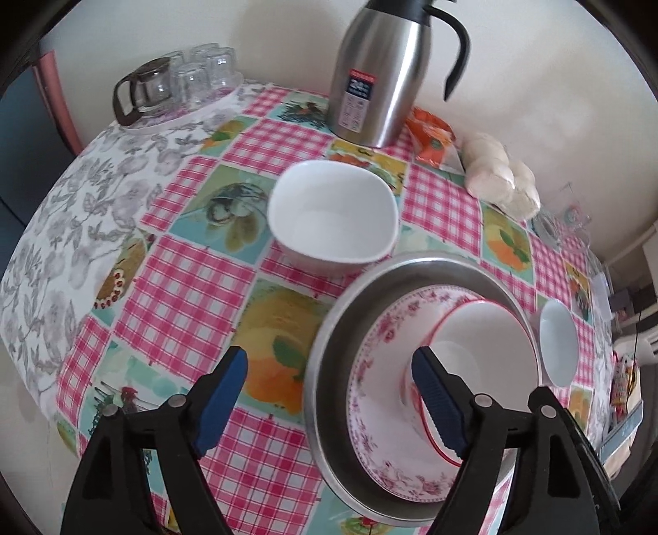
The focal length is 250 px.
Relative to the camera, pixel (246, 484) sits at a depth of 15.6 cm.
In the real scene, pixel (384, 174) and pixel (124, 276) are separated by 34.7 cm, point to point.
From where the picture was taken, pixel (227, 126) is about 31.5 cm away.
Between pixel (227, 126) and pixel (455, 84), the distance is 33.4 cm.
